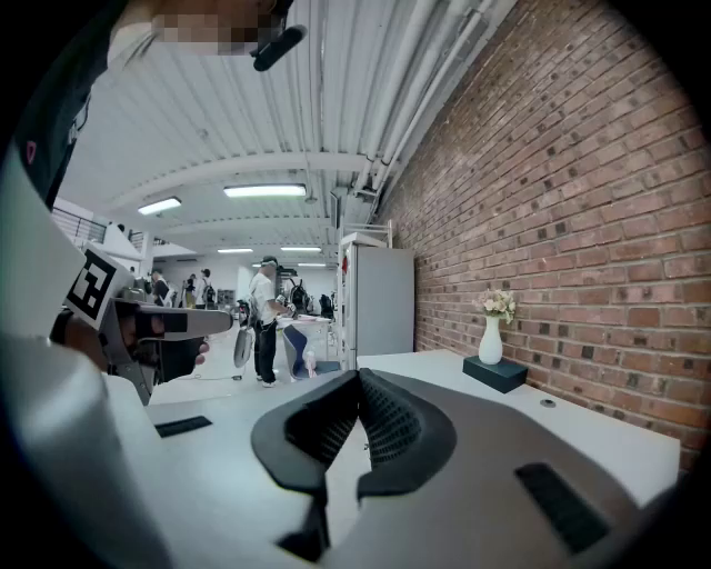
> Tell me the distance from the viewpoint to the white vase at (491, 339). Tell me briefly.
Depth: 0.60 metres.
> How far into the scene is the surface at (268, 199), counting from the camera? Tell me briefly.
Somewhere near 2.92 metres.
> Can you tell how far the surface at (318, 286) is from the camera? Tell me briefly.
Somewhere near 3.84 metres.
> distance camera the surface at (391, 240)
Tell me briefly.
About 2.01 metres from the camera.
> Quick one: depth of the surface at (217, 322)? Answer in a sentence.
Its depth is about 0.16 metres.
